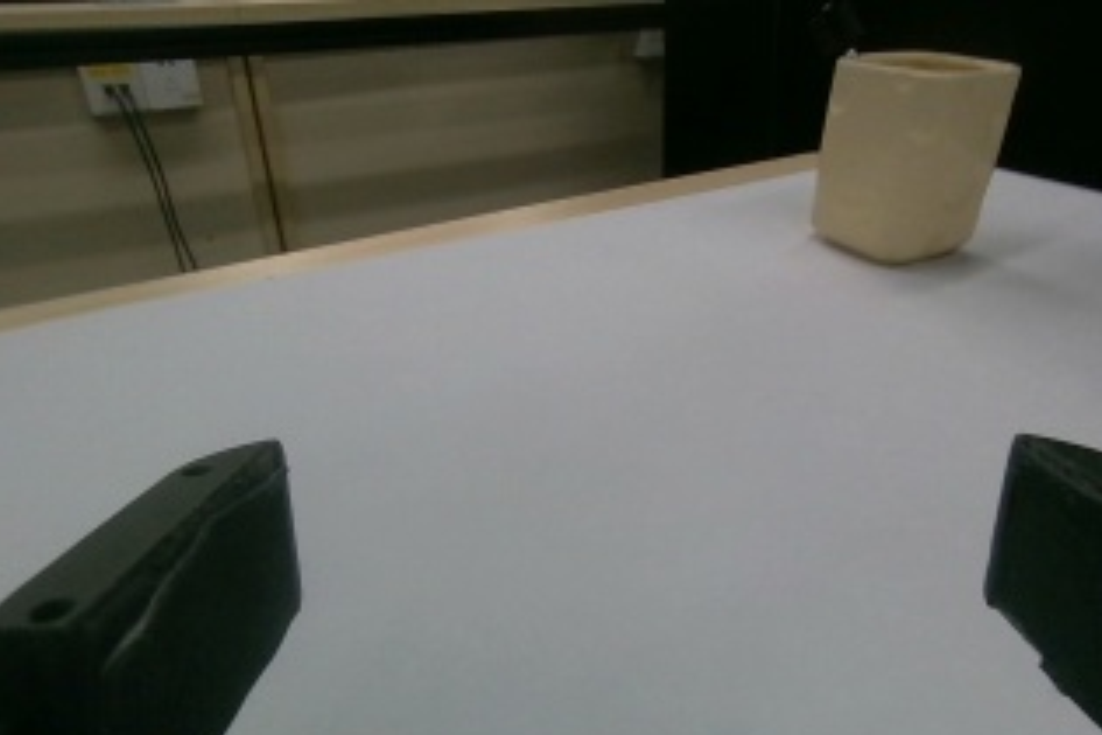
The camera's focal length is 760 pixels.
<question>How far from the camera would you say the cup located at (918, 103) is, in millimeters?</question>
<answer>About 407 millimeters.</answer>
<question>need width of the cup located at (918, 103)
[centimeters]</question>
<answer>Maybe 9.8 centimeters.</answer>
